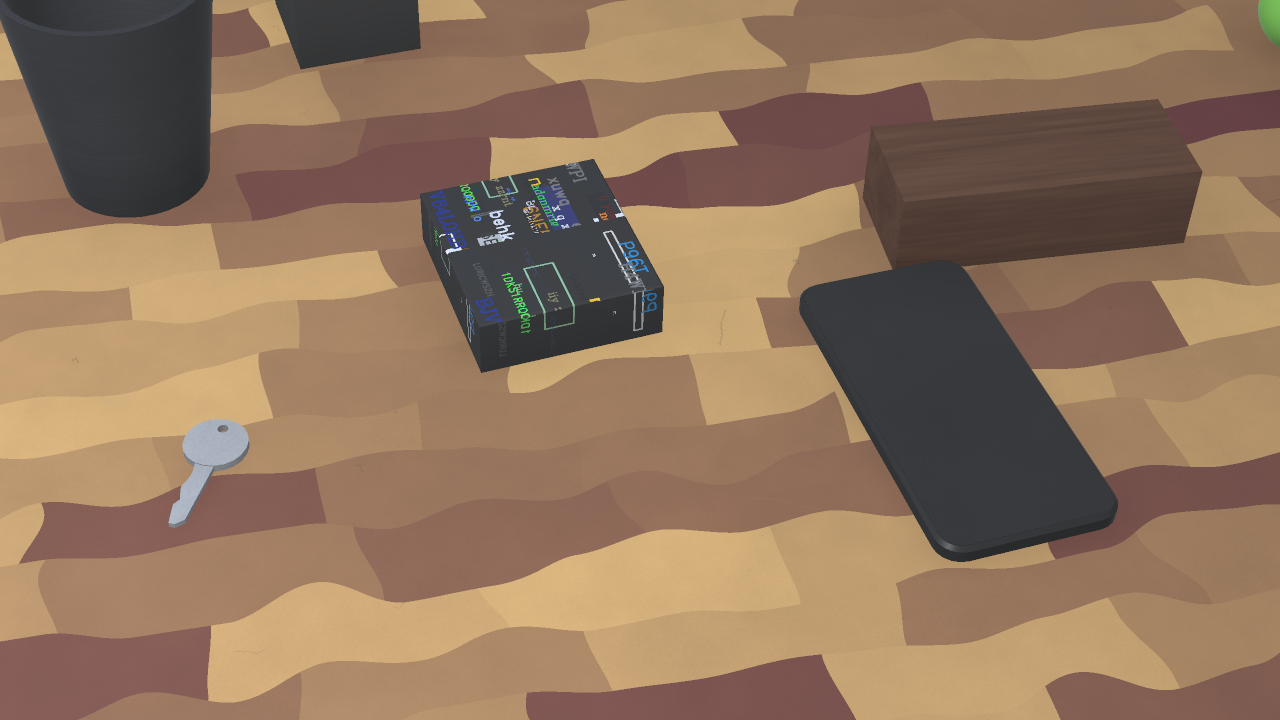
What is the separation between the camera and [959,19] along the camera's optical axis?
984 millimetres

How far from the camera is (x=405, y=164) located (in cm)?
89.4

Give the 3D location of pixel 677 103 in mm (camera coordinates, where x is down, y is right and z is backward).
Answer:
(-114, 17, -930)

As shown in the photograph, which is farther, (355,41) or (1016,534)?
(355,41)

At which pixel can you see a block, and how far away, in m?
[1030, 184], 0.833 m

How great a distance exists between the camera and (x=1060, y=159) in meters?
0.845

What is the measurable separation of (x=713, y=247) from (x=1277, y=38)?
29.6cm

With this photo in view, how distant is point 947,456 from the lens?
0.763 meters

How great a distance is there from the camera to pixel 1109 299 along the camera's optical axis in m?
0.840

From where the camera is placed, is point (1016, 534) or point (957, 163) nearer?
point (1016, 534)

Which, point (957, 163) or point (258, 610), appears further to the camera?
point (957, 163)

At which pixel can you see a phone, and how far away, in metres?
(956, 411), 0.780 metres

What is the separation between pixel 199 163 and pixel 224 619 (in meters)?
0.235

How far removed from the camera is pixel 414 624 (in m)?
0.710

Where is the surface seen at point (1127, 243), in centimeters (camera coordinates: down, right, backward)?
(-4.8, 20.1, -86.2)

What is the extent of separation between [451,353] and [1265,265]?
33.6 cm

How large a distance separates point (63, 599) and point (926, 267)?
1.171ft

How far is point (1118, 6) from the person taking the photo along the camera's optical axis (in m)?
0.995

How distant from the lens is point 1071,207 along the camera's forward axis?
0.842m
